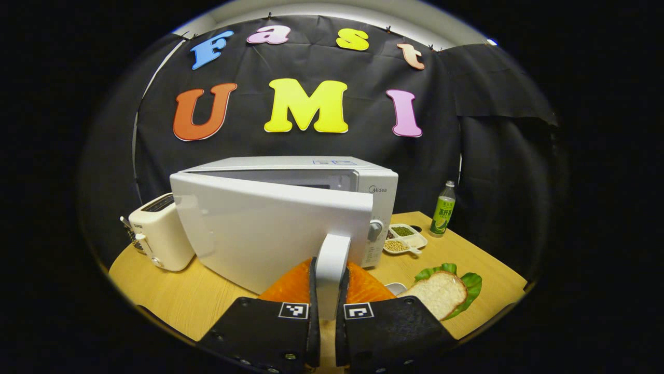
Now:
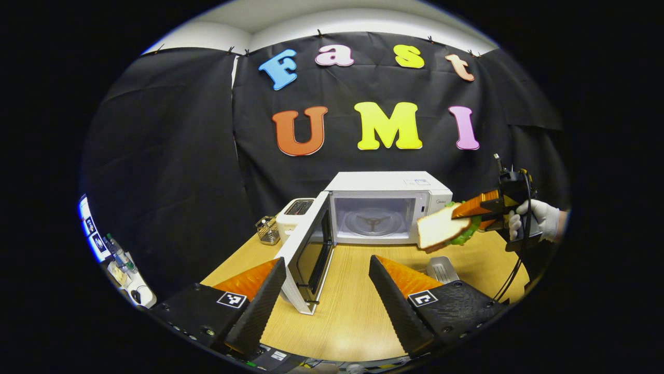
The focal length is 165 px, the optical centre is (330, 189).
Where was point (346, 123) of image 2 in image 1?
[255, 102]
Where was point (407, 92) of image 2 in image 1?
[338, 71]
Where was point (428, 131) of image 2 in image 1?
[357, 114]
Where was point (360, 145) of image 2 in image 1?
[267, 127]
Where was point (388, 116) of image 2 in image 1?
[308, 94]
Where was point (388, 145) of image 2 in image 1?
[303, 127]
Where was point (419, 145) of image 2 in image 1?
[344, 129]
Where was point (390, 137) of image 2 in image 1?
[308, 118]
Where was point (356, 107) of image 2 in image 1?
[271, 83]
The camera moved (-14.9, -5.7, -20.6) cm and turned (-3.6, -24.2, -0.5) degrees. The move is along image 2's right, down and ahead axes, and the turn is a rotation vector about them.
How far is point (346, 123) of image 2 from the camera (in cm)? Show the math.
In image 1: (255, 102)
Lens distortion: too large to triangulate
Estimated depth ~ 79.1 cm
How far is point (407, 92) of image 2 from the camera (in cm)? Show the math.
In image 1: (338, 71)
Lens distortion: too large to triangulate
Estimated depth ~ 67.9 cm
